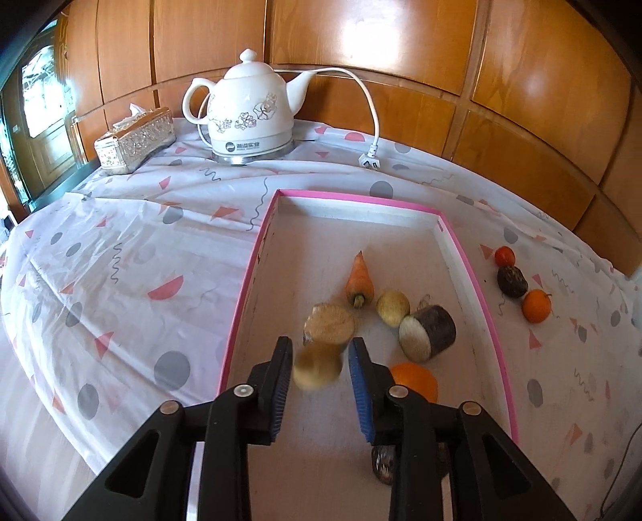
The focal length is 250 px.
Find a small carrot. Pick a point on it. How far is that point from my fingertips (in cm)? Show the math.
Where the fingertips would meet: at (318, 343), depth ≈ 13.1 cm
Small carrot: at (360, 290), depth ≈ 17.6 cm
Forward = object depth - fingertip depth = 17.6 - 13.1 = 4.5 cm
Right of the fingertips ≈ 3.0 cm
Down from the fingertips ≈ -2.6 cm
Straight-line distance = sqrt(forward^2 + right^2 + down^2) = sqrt(4.5^2 + 3.0^2 + (-2.6)^2) = 6.0 cm
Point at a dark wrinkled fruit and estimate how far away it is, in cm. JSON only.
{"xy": [511, 281], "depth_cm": 21.4}
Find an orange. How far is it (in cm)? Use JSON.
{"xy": [411, 375], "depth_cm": 12.3}
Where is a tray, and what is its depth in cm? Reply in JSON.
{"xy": [315, 473], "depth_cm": 11.2}
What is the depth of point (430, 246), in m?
0.25
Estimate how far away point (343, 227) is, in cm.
25.1
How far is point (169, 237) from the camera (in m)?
0.23
